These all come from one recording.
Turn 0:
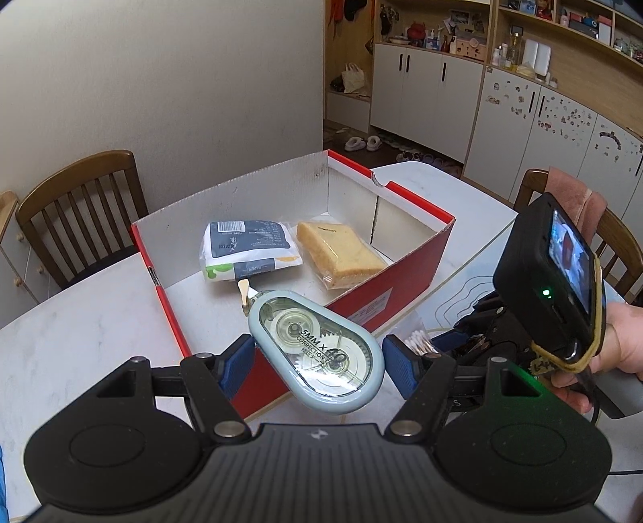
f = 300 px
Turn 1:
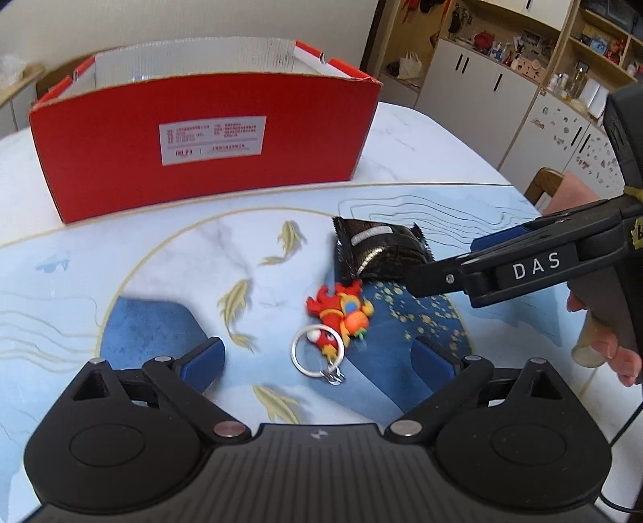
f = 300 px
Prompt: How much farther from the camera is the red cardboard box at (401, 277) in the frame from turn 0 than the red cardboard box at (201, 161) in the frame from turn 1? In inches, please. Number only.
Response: 2.3

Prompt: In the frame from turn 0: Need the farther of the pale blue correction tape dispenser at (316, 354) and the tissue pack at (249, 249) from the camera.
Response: tissue pack

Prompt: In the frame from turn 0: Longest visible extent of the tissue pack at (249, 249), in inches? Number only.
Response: 4.4

